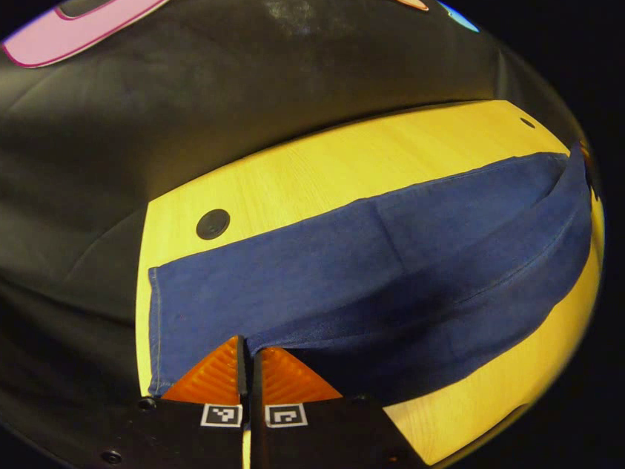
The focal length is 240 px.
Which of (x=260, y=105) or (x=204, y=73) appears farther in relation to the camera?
(x=260, y=105)

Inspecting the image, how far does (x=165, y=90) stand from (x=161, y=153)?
4.43 inches

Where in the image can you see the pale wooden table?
(340, 164)

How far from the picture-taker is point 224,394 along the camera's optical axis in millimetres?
69

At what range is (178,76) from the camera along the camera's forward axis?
0.186 metres

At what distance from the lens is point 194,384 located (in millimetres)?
72

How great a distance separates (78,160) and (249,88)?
272mm

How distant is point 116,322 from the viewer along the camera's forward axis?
0.388 m

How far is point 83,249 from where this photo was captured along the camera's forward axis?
0.953ft

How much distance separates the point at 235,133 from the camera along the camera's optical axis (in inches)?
11.48

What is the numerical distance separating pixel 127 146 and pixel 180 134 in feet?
0.267

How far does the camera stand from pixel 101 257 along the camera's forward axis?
0.328 meters

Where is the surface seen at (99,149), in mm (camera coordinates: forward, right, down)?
(210, -282, -145)

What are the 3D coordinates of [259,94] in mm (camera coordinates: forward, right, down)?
(253, -55, -206)

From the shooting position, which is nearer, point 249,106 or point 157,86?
point 157,86

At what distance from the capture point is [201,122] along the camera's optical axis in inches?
10.17

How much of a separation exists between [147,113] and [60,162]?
6.45 inches
